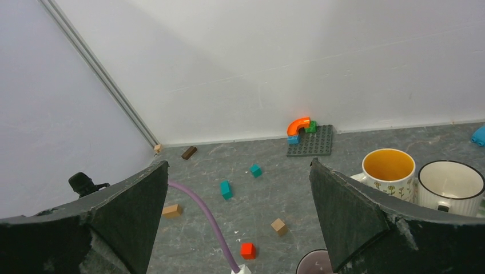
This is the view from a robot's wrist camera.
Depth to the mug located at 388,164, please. Maybe 48.8 centimeters.
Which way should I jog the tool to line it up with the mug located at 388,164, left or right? Going by the photo, right.
